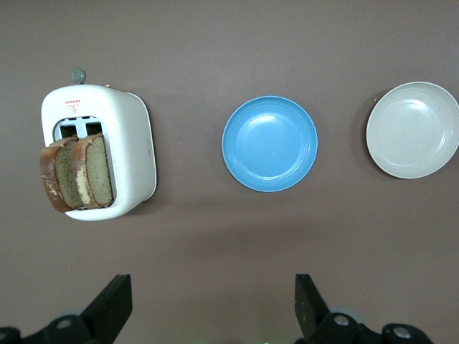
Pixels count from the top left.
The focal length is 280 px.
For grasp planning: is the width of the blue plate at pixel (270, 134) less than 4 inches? no
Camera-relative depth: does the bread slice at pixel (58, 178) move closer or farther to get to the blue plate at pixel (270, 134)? farther
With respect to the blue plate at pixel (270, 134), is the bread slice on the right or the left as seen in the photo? left
